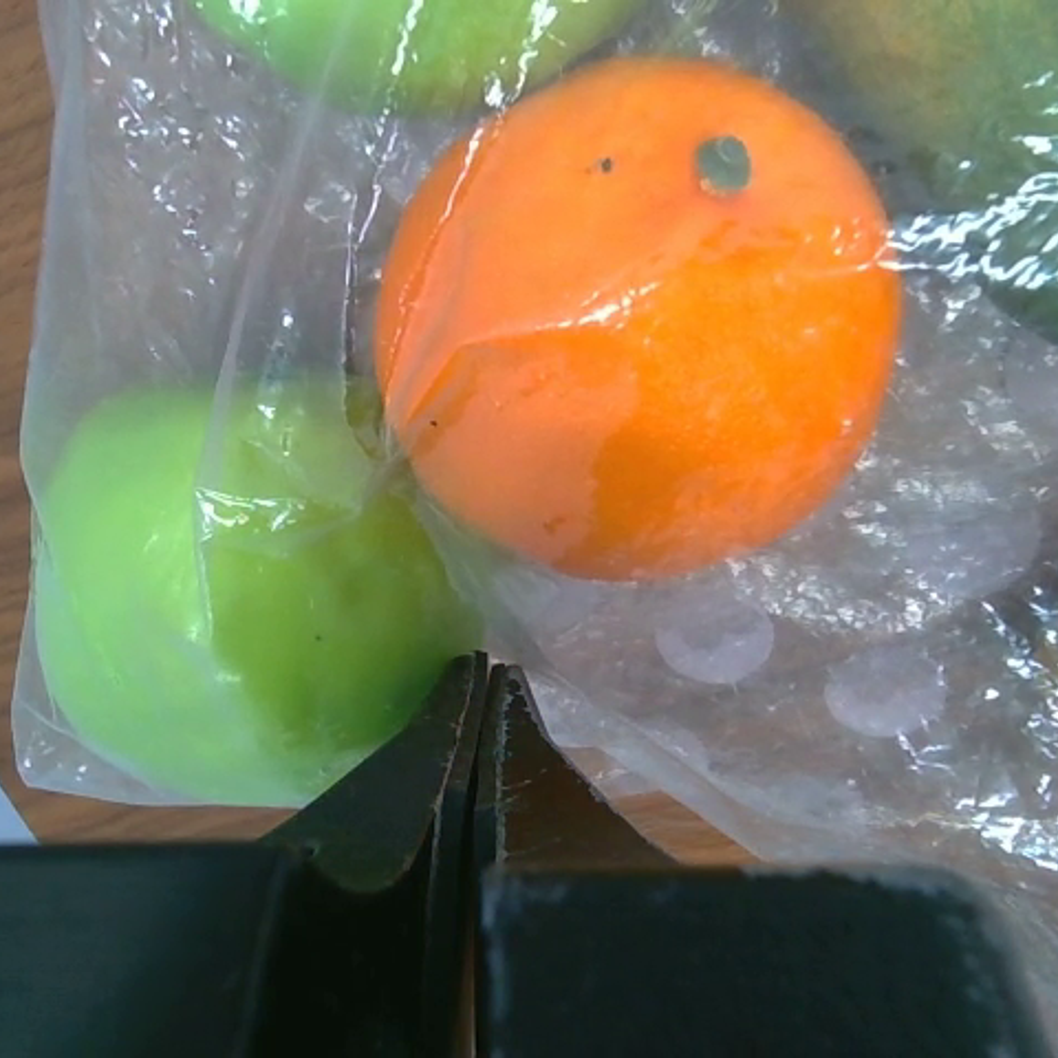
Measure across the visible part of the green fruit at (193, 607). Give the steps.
Physical span ≈ 6.2 cm
Edge pixels: (47, 682), (405, 500)
Span in the image = sqrt((405 - 47)^2 + (682 - 500)^2) = 402 px
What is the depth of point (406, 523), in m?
0.133
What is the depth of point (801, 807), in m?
0.197
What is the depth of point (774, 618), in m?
0.179
